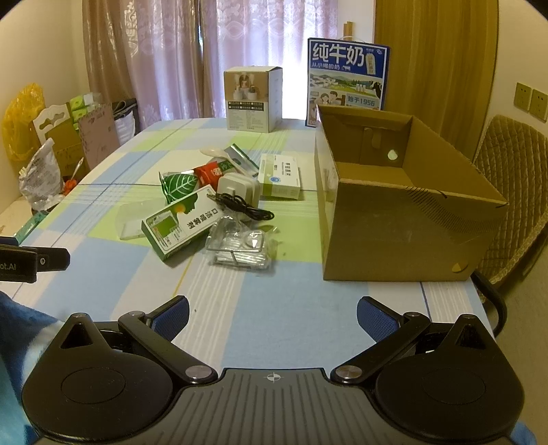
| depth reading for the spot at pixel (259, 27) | 1.113 m |
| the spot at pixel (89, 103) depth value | 1.037 m |
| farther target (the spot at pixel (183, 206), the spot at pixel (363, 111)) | the spot at pixel (363, 111) |
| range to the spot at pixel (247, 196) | 0.334 m |
